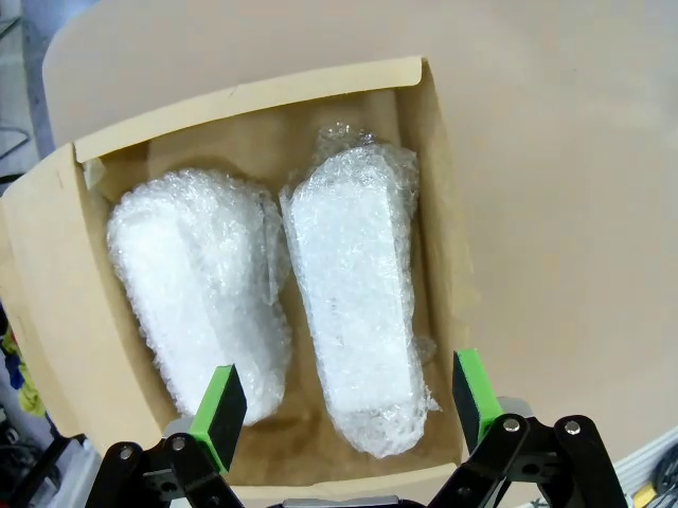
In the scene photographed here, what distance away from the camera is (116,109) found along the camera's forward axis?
24.0 cm

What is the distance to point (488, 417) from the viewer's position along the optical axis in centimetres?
9.9

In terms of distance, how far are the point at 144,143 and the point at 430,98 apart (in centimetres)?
19.4

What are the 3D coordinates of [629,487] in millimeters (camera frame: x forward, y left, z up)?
(543, -610, -482)

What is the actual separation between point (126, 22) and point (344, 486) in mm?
365

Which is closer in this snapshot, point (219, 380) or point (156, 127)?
point (219, 380)

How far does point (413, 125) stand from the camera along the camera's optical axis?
0.711 feet

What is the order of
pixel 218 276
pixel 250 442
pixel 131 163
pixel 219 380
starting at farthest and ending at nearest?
pixel 250 442
pixel 131 163
pixel 218 276
pixel 219 380

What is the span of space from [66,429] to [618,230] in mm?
531

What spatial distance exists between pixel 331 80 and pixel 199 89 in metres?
0.13

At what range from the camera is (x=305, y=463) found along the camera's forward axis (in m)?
0.23

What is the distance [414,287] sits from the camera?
0.27 metres

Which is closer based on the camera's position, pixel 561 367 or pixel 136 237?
pixel 136 237

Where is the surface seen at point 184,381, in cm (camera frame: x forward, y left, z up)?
(20.0, 9.0, -6.9)

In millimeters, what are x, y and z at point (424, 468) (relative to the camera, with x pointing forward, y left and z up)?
(210, -51, -129)

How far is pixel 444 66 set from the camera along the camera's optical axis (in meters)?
0.23

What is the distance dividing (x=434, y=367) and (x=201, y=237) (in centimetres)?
19.0

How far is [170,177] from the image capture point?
183mm

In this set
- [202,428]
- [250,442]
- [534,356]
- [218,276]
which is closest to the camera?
[202,428]

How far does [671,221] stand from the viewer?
0.854 feet

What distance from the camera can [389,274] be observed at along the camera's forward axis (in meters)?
0.19

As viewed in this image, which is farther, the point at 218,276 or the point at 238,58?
the point at 238,58

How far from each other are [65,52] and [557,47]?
0.39 m
